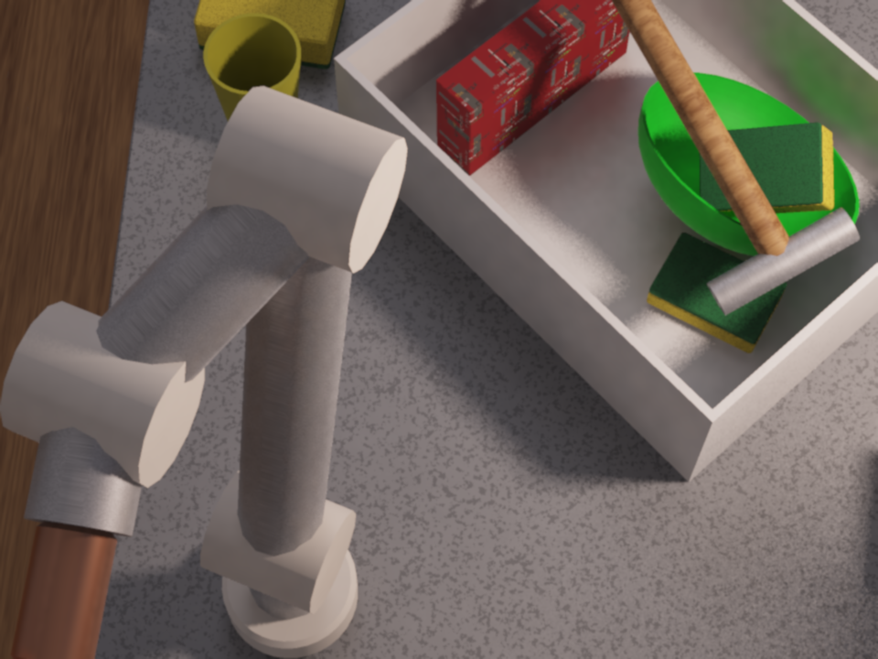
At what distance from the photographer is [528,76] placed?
1350 millimetres

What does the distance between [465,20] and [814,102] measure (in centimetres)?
29.0

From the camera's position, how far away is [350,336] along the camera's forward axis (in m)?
1.350

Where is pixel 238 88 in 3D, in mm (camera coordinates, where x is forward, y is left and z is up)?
(1408, 163, 196)

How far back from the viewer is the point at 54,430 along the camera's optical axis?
87.5 cm

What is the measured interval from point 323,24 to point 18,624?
695 millimetres

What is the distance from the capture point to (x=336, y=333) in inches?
37.67

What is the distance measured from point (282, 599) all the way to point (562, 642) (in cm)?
23.2

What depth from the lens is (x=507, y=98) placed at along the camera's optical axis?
53.19 inches

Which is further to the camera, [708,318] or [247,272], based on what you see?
[708,318]

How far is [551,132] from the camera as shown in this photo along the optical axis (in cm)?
142.6

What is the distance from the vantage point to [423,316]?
53.46 inches

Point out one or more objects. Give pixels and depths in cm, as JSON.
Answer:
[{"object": "box", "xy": [524, 76], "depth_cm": 134.5}, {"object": "sponge", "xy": [781, 167], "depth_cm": 129.6}]

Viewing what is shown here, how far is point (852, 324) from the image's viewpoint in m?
1.320

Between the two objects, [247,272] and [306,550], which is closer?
[247,272]

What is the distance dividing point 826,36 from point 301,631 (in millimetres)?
598

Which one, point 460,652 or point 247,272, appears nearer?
point 247,272

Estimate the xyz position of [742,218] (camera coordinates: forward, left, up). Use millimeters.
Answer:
(1251, -219, 80)
